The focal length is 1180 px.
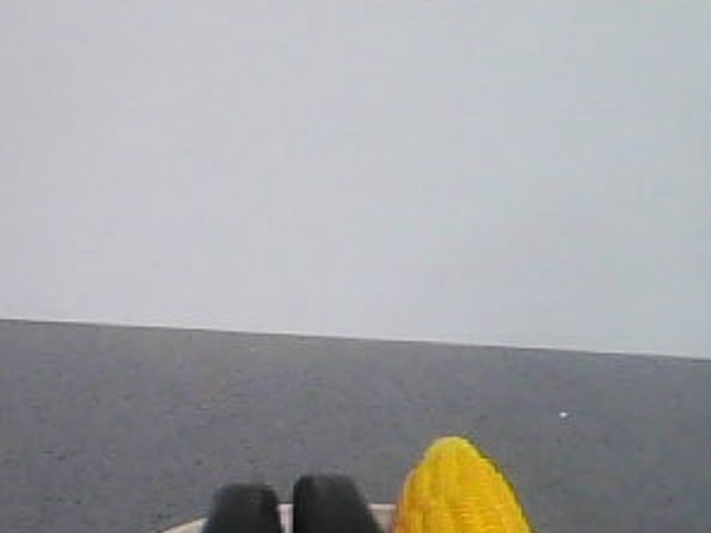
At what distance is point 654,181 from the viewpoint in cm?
73.5

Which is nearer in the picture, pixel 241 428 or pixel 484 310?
pixel 241 428

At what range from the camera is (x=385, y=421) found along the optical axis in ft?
1.965

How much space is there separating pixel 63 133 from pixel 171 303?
4.79 inches

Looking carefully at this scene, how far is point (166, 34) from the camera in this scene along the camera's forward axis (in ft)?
2.227

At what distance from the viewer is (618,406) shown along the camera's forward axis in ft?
2.130

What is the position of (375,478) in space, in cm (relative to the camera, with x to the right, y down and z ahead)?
(0.9, 9.6, 53.2)

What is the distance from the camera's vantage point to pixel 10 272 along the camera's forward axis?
0.701 metres

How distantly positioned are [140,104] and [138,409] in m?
0.199

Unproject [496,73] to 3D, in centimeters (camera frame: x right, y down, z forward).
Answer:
(8.2, -11.4, 70.7)

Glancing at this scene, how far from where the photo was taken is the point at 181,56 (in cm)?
68.3

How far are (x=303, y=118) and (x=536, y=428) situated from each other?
22.9cm

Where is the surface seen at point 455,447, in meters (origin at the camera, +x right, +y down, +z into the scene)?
(0.036, 0.066, 0.432)

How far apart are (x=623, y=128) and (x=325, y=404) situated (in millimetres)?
261

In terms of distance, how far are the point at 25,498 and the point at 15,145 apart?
274 millimetres

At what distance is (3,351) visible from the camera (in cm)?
63.6

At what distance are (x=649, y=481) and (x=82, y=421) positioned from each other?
0.269 metres

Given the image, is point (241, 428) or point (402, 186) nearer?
point (241, 428)

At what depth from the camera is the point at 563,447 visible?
0.593 meters

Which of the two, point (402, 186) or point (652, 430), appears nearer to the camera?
point (652, 430)

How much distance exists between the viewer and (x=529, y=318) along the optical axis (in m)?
0.747
